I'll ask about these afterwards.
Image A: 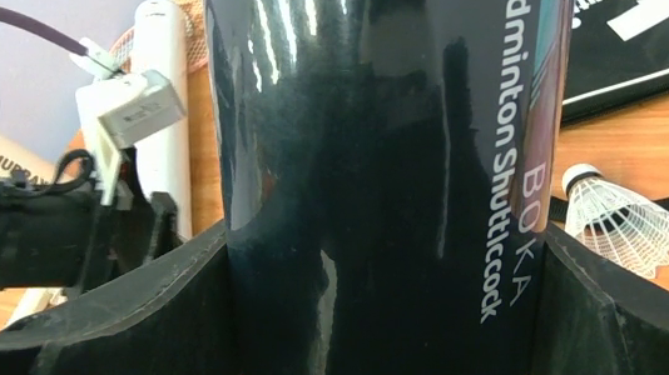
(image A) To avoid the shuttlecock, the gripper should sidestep left.
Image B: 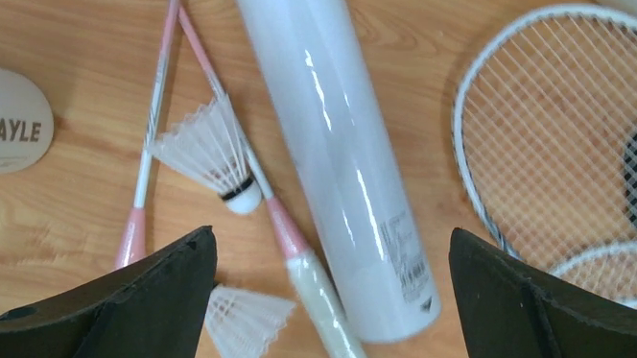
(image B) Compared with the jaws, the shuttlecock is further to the left in the image.
